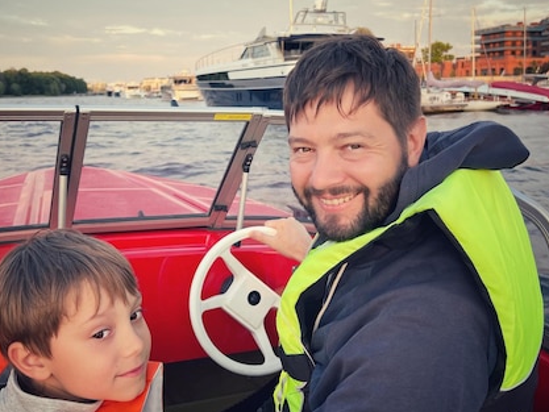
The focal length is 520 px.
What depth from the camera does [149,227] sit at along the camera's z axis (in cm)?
287

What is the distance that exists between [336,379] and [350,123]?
1.92 feet

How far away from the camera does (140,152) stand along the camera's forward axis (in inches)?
114

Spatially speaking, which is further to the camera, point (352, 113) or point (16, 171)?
point (16, 171)

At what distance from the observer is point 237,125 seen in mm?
2711

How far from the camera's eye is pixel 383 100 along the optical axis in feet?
4.15

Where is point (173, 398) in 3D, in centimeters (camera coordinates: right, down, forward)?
(-52, 98, 271)

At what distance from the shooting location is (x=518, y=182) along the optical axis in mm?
12710

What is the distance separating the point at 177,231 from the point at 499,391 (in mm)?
2135

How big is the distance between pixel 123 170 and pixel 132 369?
6.10ft

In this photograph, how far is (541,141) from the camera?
64.6ft

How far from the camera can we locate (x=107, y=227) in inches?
109

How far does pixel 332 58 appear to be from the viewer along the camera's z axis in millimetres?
1289

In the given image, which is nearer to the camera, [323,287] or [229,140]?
[323,287]

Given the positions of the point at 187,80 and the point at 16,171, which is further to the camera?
the point at 187,80

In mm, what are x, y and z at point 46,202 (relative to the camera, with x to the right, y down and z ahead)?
(-1149, -20, 2583)

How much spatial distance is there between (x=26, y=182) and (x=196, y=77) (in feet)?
103

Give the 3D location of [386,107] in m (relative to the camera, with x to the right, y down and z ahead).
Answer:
(0.27, -0.24, 1.27)

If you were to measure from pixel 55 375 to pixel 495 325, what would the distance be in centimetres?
98

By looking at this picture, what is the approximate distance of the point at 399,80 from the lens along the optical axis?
50.5 inches

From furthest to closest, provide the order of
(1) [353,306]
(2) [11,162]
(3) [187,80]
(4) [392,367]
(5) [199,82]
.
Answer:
(3) [187,80], (5) [199,82], (2) [11,162], (1) [353,306], (4) [392,367]

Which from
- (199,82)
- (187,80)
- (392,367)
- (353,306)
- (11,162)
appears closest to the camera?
(392,367)

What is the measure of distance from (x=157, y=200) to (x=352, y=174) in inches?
77.3
